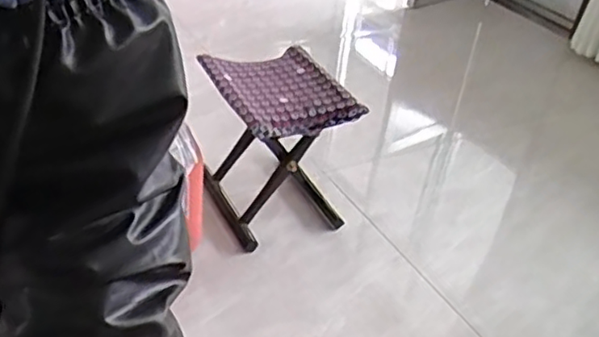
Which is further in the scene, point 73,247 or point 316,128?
point 316,128

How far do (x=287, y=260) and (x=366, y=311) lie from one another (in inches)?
8.79

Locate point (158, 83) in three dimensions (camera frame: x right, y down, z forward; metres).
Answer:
(-0.074, -0.045, 0.328)

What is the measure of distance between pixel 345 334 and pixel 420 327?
0.567ft

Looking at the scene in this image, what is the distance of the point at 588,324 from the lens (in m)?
1.299

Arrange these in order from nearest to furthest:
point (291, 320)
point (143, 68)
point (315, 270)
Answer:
point (143, 68)
point (291, 320)
point (315, 270)

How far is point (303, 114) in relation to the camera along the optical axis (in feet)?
4.537

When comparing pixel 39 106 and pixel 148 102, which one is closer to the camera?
pixel 39 106

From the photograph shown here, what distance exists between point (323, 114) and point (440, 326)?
1.739ft

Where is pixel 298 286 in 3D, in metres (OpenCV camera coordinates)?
(-0.003, 0.266, 1.412)

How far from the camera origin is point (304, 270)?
1.468 metres

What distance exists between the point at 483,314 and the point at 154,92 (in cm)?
133.1

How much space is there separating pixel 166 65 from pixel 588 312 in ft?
4.028

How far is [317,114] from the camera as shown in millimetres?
1408

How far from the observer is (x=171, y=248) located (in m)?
0.364

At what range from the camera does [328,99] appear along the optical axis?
142.3cm

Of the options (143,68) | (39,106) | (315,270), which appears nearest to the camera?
(39,106)

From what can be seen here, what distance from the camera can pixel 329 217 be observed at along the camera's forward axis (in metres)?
1.613

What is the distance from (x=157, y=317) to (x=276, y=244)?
46.06 inches

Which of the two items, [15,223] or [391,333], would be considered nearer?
[15,223]

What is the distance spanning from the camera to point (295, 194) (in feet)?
5.447

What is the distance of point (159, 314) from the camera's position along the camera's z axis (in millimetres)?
363

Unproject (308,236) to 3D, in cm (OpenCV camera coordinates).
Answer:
(2.3, 17.1, 157.4)
